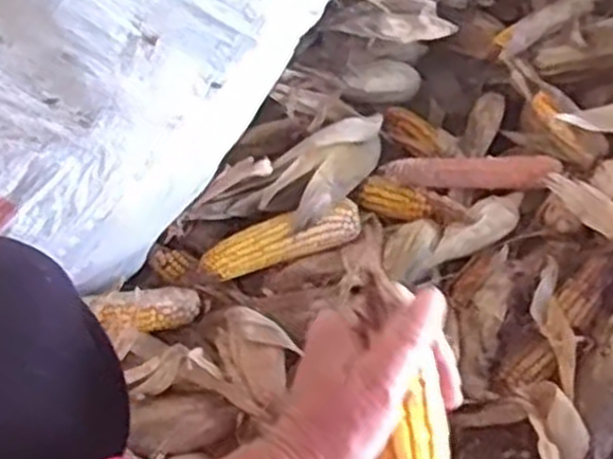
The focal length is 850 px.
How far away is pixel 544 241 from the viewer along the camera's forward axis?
91.1cm

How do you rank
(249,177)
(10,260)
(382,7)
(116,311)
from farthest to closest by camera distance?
(382,7), (249,177), (116,311), (10,260)

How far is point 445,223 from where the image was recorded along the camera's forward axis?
2.986 feet

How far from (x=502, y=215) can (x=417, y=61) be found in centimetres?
27.3

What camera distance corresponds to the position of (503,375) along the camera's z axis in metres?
0.82

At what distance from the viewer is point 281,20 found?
0.89 metres

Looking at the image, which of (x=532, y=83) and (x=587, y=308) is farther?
(x=532, y=83)

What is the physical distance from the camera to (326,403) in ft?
1.40

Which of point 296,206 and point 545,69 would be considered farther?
point 545,69

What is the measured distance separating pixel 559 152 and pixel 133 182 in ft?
1.52

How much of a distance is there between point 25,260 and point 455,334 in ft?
1.59

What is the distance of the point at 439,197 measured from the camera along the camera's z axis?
91.7 cm

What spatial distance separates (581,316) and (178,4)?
49.5 centimetres

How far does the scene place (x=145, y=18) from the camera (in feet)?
2.74

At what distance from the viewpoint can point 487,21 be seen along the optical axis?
1065 mm

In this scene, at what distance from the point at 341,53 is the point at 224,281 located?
12.15 inches

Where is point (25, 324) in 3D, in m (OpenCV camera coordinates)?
(-0.147, 0.050, 0.430)

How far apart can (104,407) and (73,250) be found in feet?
1.10

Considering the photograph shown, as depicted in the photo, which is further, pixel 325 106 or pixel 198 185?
pixel 325 106

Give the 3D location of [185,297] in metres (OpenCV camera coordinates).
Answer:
(-0.122, 0.069, 0.844)

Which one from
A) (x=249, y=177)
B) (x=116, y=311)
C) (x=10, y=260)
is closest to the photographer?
(x=10, y=260)

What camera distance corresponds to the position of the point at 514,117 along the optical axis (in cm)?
104.9

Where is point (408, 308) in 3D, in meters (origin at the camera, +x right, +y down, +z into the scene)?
(0.050, 0.040, 0.431)
